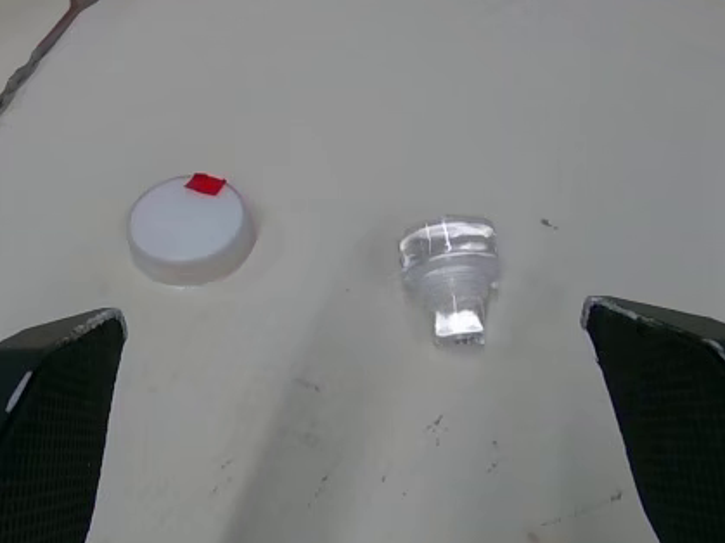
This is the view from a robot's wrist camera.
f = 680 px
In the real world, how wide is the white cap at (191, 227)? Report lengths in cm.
I'd estimate 3.7 cm.

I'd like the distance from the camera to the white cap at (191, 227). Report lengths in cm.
It's roughly 20.9 cm from the lens.

